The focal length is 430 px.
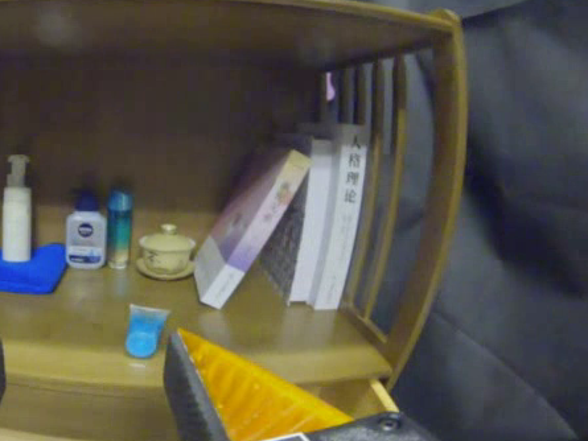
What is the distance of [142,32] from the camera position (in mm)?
384

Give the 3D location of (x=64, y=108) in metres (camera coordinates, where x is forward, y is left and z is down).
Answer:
(0.548, 0.337, -0.194)

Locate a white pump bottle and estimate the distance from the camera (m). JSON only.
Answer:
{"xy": [19, 206], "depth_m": 0.525}

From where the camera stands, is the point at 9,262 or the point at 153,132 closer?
the point at 9,262

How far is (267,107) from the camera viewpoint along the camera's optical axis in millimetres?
653

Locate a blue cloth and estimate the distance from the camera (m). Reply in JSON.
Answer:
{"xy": [12, 272], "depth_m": 0.466}

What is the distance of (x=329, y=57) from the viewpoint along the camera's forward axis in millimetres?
525

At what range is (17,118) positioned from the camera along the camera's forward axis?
526 millimetres

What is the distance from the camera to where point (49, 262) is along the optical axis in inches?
21.54

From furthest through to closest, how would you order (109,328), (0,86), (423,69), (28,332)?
1. (423,69)
2. (0,86)
3. (109,328)
4. (28,332)

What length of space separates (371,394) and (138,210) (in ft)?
1.53

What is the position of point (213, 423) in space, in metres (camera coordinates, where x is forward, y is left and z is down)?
(0.097, 0.014, 0.059)

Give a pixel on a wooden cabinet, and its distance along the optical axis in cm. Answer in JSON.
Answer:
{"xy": [148, 19], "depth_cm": 33.7}

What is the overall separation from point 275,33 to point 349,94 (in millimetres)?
190

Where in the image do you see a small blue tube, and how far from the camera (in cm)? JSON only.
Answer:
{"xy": [144, 332], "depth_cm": 38.8}

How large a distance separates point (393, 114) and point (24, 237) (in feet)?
1.79

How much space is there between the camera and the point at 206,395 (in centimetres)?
11.1

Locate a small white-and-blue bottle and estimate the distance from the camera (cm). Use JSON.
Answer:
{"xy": [85, 234], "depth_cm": 57.4}

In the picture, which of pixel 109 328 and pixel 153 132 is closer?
pixel 109 328

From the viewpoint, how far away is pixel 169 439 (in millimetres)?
413

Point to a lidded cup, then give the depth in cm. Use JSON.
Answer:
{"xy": [165, 251], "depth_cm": 57.9}

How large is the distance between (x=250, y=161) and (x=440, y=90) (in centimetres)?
36.2

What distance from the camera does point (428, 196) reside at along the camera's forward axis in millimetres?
412
